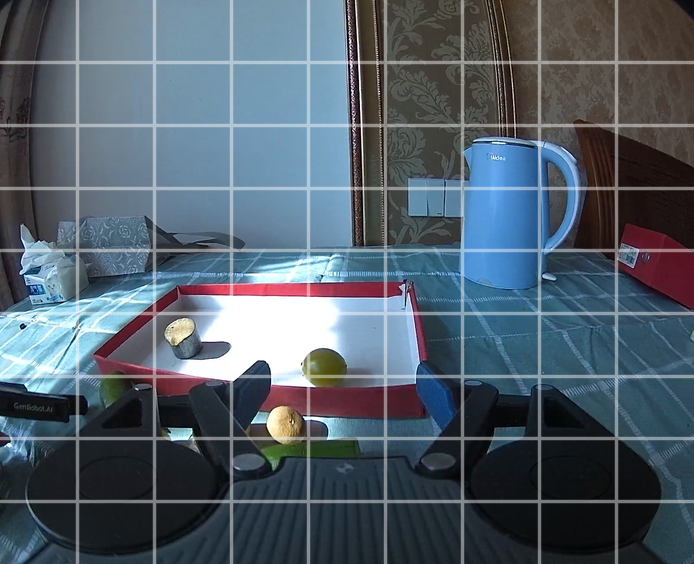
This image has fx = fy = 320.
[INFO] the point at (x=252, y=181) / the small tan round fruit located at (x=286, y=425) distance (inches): 27.9
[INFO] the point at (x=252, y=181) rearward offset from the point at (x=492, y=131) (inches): 4.4
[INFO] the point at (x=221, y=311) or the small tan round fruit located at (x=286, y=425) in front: small tan round fruit located at (x=286, y=425)
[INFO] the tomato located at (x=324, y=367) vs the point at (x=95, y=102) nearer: tomato located at (x=324, y=367)
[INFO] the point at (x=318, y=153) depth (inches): 29.1
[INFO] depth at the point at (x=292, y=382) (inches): 11.0
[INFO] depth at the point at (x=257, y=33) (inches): 25.0
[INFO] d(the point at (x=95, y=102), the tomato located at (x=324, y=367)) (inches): 45.7
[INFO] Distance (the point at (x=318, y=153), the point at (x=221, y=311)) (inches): 19.6
